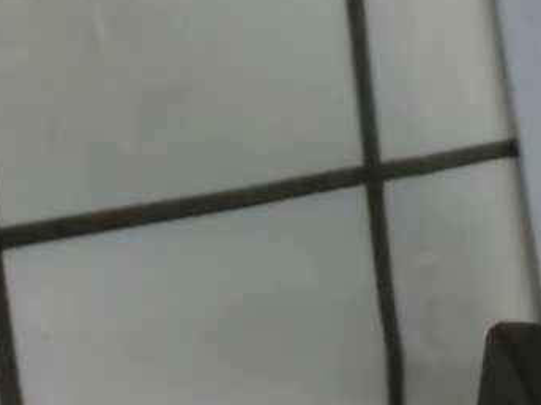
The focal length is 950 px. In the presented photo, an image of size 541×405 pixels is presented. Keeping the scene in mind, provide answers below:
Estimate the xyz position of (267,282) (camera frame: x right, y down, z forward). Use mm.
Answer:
(0, 11, 134)

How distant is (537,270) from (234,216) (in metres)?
0.05

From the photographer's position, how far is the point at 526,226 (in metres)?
0.15

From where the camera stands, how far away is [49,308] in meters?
0.12

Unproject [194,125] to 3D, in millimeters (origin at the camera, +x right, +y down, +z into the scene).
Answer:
(-10, -10, 126)

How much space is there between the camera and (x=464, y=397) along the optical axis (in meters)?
0.15

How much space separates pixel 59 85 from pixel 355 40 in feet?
0.14

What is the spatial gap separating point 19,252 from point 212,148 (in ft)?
0.10

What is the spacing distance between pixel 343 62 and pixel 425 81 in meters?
0.01

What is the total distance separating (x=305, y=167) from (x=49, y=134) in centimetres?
3.7

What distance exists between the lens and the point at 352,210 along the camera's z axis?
0.457ft

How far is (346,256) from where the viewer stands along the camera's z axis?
0.14 metres

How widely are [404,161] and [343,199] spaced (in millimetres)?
12

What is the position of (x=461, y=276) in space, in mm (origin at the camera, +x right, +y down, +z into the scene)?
(29, 11, 149)

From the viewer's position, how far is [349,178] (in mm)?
139

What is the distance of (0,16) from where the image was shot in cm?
11.5

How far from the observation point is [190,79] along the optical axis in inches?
4.92

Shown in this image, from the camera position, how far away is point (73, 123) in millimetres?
120
